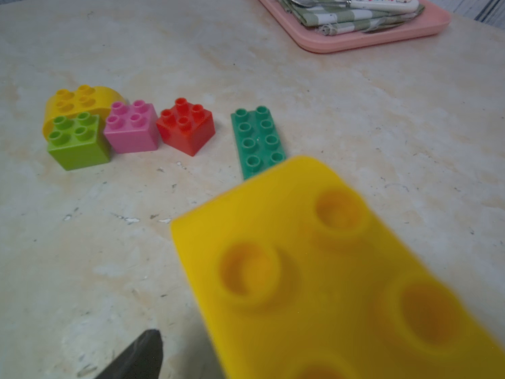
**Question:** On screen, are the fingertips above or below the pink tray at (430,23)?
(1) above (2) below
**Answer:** 2

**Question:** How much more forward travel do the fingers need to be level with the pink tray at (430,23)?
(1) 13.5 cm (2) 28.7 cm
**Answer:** 2

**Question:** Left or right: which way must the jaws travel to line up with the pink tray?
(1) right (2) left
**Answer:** 1

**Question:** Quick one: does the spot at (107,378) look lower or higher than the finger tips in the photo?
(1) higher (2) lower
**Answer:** 2

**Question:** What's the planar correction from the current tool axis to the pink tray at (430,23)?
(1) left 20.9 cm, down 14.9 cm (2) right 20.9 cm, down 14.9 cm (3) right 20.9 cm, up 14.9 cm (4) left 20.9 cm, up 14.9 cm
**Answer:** 3

